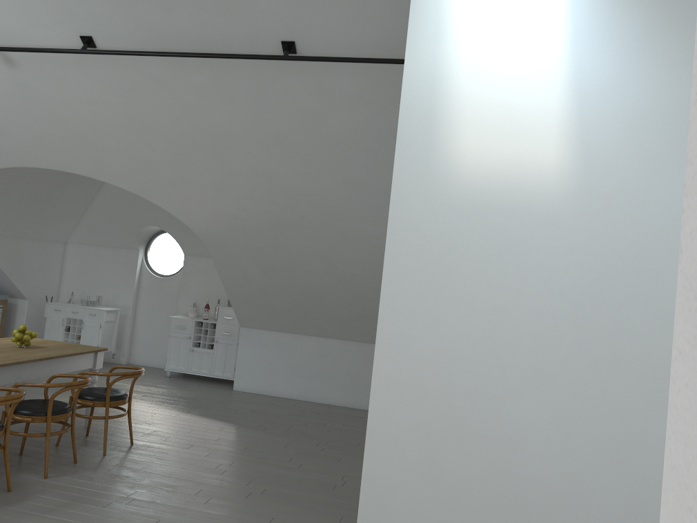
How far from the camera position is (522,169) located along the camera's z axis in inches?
129

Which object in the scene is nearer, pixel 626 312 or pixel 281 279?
pixel 626 312

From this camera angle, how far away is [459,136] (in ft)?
11.0

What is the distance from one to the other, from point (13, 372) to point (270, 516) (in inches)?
96.6

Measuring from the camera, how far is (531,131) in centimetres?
327

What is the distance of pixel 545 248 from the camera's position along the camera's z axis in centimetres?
323

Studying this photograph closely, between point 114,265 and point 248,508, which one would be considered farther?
point 114,265

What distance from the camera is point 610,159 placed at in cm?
318

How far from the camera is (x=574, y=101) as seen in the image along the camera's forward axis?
3.23 m

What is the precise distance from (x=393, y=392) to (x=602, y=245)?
1345 millimetres

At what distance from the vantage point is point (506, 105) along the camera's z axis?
3304mm

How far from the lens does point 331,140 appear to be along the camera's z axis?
578 cm

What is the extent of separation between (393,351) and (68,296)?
28.0 feet

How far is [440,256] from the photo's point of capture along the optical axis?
10.9ft

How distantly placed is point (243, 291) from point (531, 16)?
5671mm

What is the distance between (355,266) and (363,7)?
128 inches

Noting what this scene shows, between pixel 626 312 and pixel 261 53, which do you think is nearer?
pixel 626 312

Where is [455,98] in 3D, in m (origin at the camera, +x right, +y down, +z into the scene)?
(0.59, -0.90, 3.36)

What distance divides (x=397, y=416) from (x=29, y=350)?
12.9 ft

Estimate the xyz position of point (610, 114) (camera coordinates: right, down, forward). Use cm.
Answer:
(138, -78, 319)

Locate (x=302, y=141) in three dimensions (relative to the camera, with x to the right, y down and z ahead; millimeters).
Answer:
(-442, -1154, 5863)

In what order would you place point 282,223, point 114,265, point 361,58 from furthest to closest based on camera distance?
point 114,265 → point 282,223 → point 361,58

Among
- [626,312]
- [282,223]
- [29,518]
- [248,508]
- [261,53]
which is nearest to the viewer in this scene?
[626,312]
